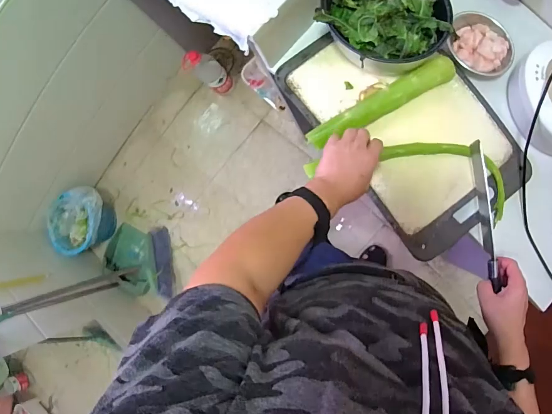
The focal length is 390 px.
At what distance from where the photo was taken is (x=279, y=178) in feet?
4.68

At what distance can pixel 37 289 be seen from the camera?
1042mm

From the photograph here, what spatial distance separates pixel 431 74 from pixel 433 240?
28.1 centimetres

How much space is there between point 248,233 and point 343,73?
39.3 cm

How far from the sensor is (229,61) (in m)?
1.40

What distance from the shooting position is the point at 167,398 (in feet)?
0.69

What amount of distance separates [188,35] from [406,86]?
984 millimetres

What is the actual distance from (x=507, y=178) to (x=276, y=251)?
17.66 inches

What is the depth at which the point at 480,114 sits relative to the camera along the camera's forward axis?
600mm

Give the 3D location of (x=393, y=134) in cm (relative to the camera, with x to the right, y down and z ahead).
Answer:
(19.3, -12.4, 61.2)

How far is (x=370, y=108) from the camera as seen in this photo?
0.60 metres

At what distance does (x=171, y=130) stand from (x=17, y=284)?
2.653ft

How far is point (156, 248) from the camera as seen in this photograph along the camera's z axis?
1.36m

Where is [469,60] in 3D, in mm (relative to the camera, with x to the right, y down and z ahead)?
(343, -275, 592)

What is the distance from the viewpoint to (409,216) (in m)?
0.62

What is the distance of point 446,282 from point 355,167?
89.2cm

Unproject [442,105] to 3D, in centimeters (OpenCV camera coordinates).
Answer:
(28.8, -18.6, 61.4)

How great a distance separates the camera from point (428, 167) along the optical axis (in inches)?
24.80
